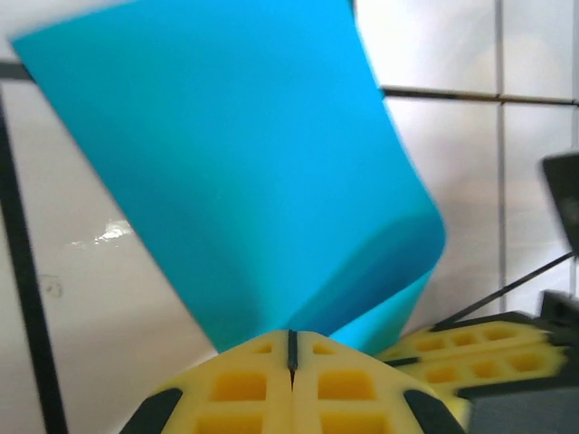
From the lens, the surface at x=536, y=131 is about 20.2 cm away.
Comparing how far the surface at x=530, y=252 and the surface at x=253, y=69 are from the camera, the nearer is the surface at x=253, y=69.
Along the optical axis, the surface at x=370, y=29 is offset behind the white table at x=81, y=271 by 4.5 cm.
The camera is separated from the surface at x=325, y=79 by 11.4 cm.
